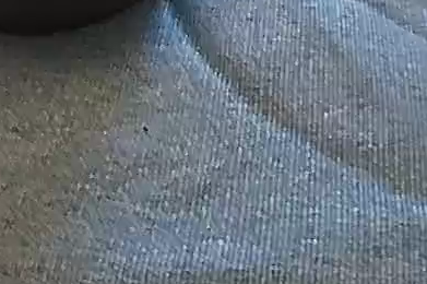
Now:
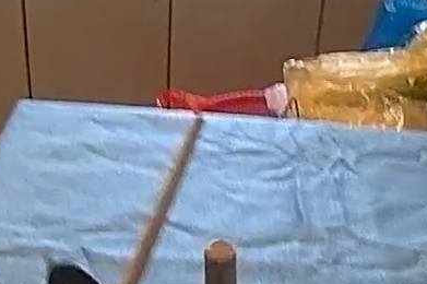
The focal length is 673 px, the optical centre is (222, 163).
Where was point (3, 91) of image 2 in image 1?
out of view
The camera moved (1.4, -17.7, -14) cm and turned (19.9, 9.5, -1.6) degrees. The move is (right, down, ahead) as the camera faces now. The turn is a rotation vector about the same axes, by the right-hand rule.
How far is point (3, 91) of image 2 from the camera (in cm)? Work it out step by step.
Same point in image 1: out of view, so can't triangulate
Depth by eye ≈ 174.6 cm
